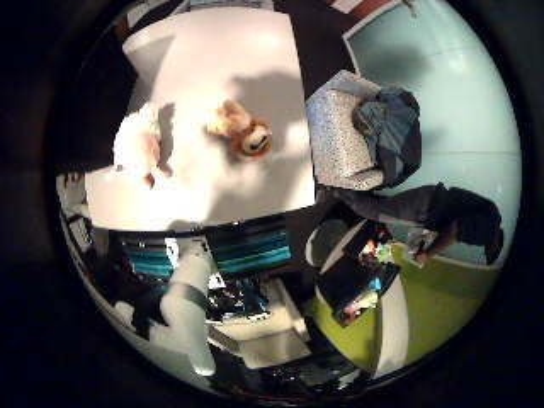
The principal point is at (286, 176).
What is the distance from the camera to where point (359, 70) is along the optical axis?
5.070 feet

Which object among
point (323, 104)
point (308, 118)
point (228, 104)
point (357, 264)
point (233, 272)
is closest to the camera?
point (228, 104)

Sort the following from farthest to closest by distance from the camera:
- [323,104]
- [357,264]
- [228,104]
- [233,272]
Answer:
[323,104] → [357,264] → [233,272] → [228,104]

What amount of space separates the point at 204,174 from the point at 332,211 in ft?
4.50

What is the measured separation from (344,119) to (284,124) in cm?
69.0

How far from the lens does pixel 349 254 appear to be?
718 millimetres

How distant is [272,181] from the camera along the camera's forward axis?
0.31m

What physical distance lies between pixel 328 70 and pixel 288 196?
189.0 centimetres

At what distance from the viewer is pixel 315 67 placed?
130.9 cm

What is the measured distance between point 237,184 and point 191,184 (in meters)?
0.11

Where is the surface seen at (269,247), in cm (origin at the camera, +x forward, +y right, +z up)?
(35.3, -5.8, -22.2)

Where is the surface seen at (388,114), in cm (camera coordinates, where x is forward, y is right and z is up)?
(81.8, 81.8, 48.5)

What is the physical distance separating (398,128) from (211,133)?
3.973 feet

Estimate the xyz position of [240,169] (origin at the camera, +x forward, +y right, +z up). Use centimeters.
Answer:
(28.3, -11.0, 1.1)

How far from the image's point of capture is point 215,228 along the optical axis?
29.6cm

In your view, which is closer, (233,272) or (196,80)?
(196,80)

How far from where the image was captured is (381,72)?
1.22 metres

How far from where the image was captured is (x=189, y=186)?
238 millimetres

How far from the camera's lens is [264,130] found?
0.873 ft

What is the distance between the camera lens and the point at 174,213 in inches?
8.72

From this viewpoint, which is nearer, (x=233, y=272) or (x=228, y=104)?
(x=228, y=104)

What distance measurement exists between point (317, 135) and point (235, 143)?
917 millimetres

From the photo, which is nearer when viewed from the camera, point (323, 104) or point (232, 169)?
point (232, 169)
